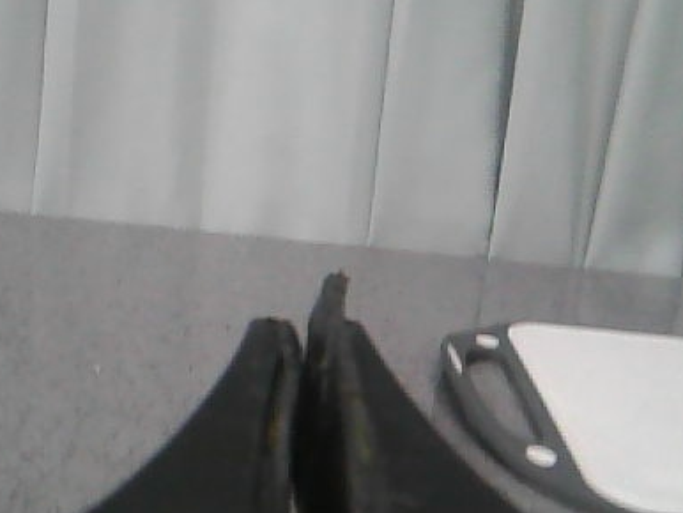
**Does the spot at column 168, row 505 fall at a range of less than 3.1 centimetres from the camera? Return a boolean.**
false

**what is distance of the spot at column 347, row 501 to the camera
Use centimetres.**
about 8.4 centimetres

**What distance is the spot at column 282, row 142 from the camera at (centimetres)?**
about 79.3 centimetres

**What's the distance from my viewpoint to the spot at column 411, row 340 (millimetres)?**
about 609 millimetres

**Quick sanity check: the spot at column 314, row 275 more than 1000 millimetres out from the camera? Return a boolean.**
false

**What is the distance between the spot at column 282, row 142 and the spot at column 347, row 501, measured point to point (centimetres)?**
about 72.3 centimetres

